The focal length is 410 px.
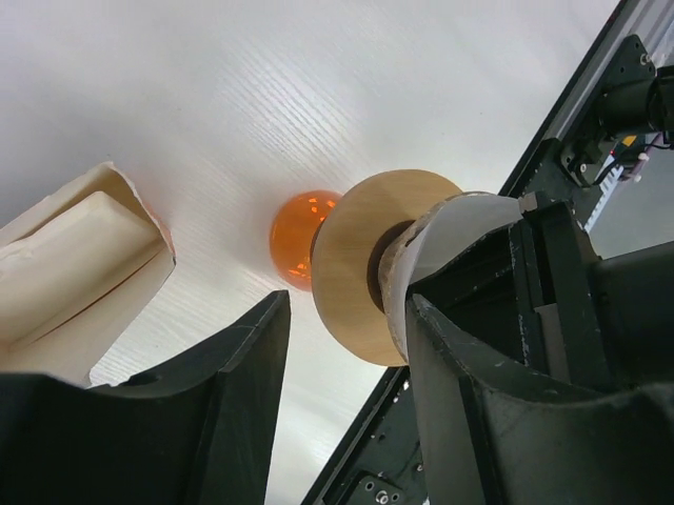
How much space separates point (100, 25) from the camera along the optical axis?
0.905 feet

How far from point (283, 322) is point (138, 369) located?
24.0cm

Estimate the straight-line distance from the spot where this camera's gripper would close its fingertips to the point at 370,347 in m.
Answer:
0.106

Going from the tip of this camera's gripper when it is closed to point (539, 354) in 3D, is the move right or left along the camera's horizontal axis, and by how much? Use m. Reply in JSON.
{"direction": "right", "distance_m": 0.062}

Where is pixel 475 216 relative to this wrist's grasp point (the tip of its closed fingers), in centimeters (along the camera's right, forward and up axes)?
(6.1, 4.1, 3.6)

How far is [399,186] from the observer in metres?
0.238

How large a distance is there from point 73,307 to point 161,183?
0.105m

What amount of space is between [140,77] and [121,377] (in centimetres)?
22.5

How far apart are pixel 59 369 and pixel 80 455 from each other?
211 mm

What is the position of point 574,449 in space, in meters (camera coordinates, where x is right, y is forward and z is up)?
(0.025, 0.043, -0.021)

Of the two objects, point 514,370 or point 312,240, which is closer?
point 514,370

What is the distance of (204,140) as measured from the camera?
0.316m

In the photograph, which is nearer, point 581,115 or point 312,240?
point 312,240

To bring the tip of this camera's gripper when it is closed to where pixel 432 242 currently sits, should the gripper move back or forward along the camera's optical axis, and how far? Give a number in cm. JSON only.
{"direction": "forward", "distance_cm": 4.9}

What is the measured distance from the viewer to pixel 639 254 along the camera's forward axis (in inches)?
5.48

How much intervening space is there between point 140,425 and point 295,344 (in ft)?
1.096

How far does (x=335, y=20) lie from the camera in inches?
13.61

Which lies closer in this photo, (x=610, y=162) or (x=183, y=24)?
(x=183, y=24)

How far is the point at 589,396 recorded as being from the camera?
63 millimetres

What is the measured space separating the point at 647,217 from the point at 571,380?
59.9cm

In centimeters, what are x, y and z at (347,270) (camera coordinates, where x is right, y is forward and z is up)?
(0.3, 23.5, -1.0)

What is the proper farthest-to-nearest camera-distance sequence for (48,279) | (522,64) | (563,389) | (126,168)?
(522,64)
(126,168)
(48,279)
(563,389)

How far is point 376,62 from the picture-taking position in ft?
1.206

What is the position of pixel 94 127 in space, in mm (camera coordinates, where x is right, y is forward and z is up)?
(-173, 283, 87)

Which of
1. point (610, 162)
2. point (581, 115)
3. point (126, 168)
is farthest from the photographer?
point (610, 162)

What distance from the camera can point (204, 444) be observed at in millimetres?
65

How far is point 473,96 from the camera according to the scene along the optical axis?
42.1 cm
